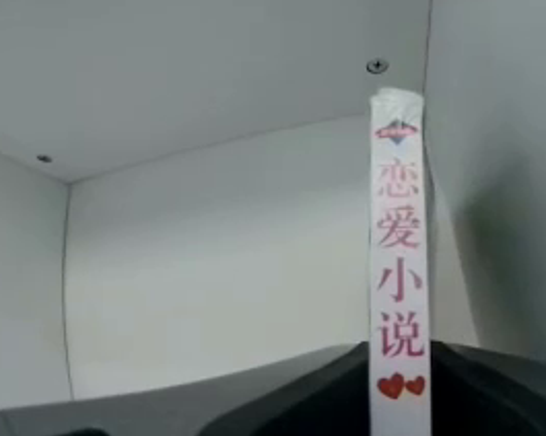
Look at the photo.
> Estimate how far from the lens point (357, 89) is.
~20.8 centimeters
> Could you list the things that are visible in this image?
The image shows pale panels, screws, a white strip with printed characters and hearts, and dark shapes along the lower edge.
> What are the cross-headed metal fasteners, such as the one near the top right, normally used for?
They are screws, which are normally used to hold panels or parts together.
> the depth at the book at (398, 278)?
~9.1 centimeters
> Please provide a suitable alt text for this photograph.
A view looking up into a pale, box-like compartment, with an upright white strip bearing printed Chinese characters on the right.
